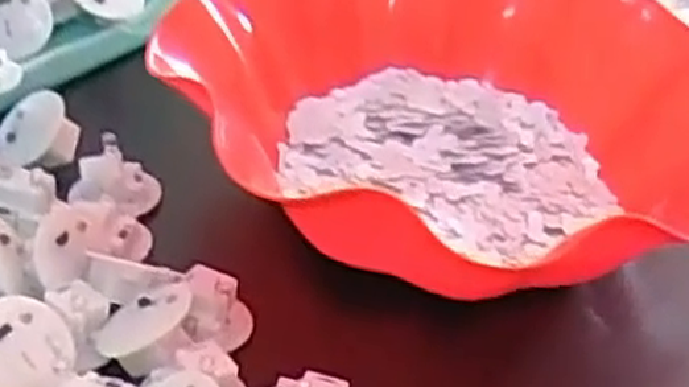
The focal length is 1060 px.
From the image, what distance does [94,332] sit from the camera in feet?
1.158

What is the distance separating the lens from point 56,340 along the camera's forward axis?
13.18 inches

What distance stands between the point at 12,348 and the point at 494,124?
221 millimetres

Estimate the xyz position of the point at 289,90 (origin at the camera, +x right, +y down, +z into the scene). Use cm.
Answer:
(-2.2, -4.4, 46.3)

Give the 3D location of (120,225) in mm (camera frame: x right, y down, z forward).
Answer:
(-80, 12, 395)

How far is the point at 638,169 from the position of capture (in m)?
0.430

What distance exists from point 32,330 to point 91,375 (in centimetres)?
2.3

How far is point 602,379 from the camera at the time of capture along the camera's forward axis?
0.381 m

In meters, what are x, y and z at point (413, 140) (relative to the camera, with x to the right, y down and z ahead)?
(0.030, -0.022, 0.449)

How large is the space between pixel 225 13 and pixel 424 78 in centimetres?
10.2

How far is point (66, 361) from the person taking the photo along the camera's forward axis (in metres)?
0.334

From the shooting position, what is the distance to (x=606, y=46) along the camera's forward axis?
0.477 m

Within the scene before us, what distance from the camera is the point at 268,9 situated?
0.462 meters

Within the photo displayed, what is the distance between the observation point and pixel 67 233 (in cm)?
36.5

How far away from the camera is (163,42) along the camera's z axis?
38.6 centimetres
